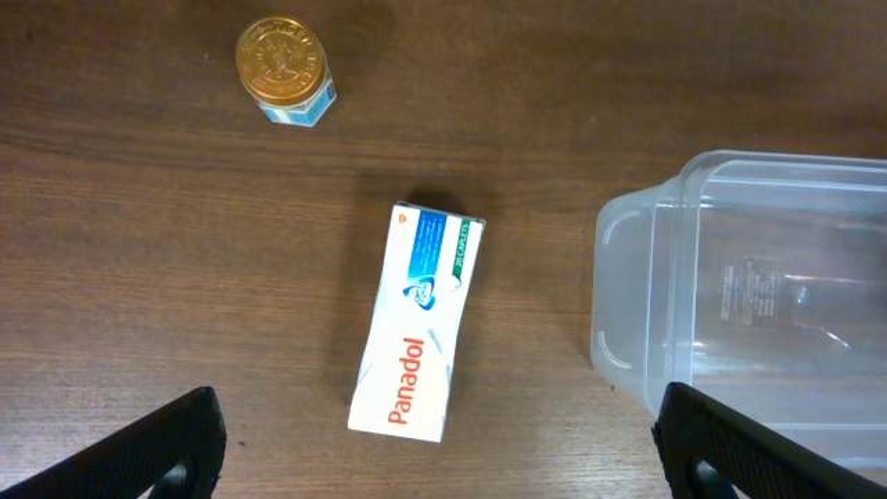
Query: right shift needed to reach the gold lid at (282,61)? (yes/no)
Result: No
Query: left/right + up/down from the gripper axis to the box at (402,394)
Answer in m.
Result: Move 0.022 metres left and 0.098 metres down.
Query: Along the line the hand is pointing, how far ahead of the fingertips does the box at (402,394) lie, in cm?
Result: 10.7 centimetres along the approach axis.
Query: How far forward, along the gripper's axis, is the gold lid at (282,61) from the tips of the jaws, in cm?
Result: Estimated 15.2 centimetres.
